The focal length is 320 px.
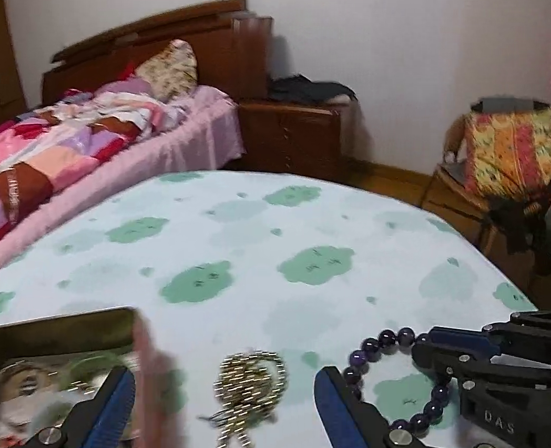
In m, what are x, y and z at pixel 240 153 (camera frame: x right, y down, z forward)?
(-0.172, -0.368, 1.656)

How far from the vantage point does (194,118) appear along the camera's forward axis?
139.8 cm

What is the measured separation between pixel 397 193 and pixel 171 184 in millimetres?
1539

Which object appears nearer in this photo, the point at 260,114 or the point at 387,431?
the point at 387,431

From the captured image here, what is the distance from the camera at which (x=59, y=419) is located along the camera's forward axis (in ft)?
0.44

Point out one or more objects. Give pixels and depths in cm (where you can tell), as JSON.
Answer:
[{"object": "gold chain", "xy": [246, 398]}, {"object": "tin", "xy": [52, 340], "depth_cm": 18.7}]

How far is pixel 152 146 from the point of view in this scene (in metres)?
1.14

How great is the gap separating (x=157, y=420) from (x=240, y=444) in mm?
51

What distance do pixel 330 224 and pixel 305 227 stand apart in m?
0.03

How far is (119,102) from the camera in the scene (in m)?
1.27

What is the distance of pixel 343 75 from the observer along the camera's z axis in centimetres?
166.6

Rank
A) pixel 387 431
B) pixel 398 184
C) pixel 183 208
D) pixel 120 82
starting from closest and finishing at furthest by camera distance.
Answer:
pixel 387 431, pixel 183 208, pixel 120 82, pixel 398 184

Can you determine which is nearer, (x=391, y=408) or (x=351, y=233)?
(x=391, y=408)

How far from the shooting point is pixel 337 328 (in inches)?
9.03

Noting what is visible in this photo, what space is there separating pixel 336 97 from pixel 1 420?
5.504ft

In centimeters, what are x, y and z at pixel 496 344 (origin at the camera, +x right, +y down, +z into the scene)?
(14.3, 6.5, 16.0)

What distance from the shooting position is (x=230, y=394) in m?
0.18

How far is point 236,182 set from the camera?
0.42 m
